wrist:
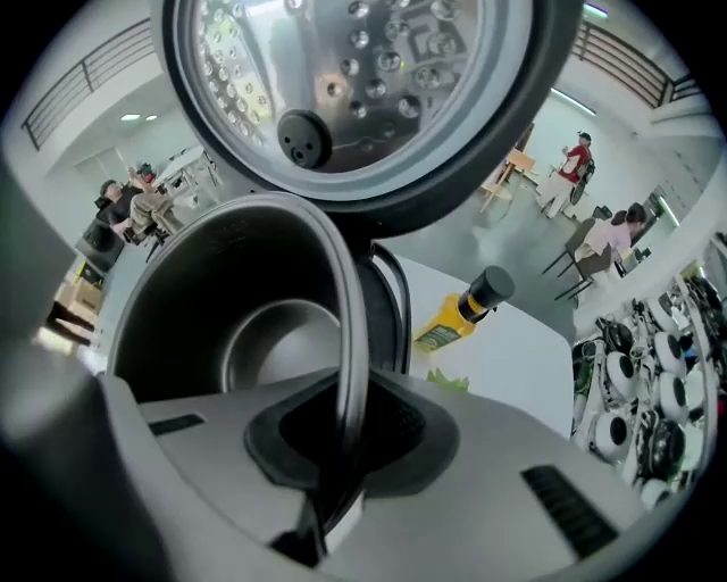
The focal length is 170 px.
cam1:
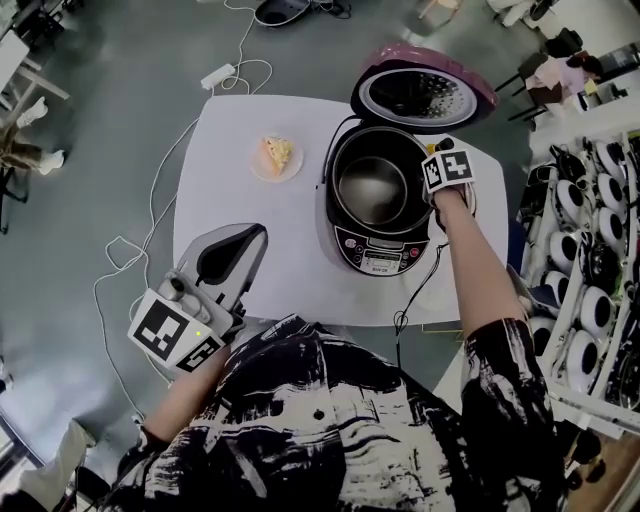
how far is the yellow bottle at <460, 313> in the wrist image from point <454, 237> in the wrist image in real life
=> 168.0 centimeters
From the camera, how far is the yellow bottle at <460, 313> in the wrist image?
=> 17.2 centimeters
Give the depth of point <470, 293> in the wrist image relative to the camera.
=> 15.5 centimeters
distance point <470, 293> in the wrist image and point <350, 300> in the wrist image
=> 12.6 centimeters
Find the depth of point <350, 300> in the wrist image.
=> 10.6 centimeters
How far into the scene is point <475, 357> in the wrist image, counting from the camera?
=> 29.3 centimeters
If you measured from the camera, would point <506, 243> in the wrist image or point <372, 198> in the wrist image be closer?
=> point <372, 198> in the wrist image
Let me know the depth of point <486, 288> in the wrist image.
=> 13.2 centimeters
